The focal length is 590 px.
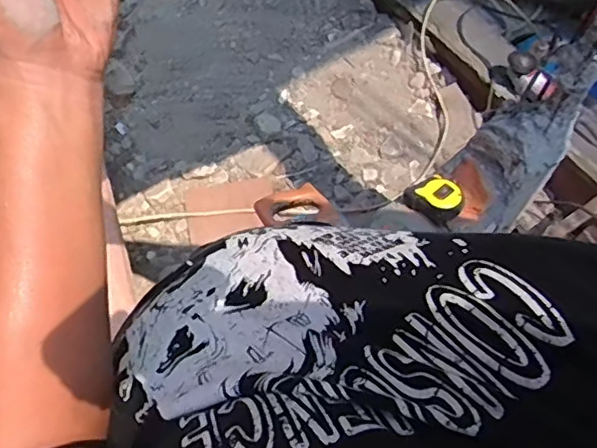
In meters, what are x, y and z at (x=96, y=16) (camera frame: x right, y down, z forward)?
(-0.106, -0.109, 0.309)

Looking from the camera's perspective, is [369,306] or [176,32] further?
[176,32]

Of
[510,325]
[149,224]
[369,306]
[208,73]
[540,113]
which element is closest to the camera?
[510,325]

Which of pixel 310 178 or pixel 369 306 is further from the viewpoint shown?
pixel 310 178

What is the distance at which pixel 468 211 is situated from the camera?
112.5 centimetres

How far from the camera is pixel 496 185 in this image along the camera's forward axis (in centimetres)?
108.8

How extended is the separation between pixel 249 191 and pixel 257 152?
0.163m

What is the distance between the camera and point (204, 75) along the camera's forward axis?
77.42 inches

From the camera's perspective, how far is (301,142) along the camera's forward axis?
1901 millimetres

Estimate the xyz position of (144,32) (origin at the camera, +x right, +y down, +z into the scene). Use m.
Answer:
(-0.551, -0.689, 2.119)

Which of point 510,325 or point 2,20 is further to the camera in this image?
point 2,20

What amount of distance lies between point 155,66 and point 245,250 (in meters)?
1.722

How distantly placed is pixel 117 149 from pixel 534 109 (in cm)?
123.6

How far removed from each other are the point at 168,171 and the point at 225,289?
1497 mm

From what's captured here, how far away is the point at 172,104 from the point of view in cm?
188.1

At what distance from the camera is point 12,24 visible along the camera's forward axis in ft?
0.915

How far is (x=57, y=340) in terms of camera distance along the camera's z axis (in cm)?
31.1

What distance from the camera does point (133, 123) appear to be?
1.838 meters

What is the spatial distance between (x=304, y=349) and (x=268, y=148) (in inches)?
64.67

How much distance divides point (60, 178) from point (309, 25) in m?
2.019

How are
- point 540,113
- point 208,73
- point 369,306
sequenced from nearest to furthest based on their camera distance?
point 369,306 → point 540,113 → point 208,73

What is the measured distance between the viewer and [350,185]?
1812 mm

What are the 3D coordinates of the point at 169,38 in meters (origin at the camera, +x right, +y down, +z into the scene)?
(-0.454, -0.652, 2.076)
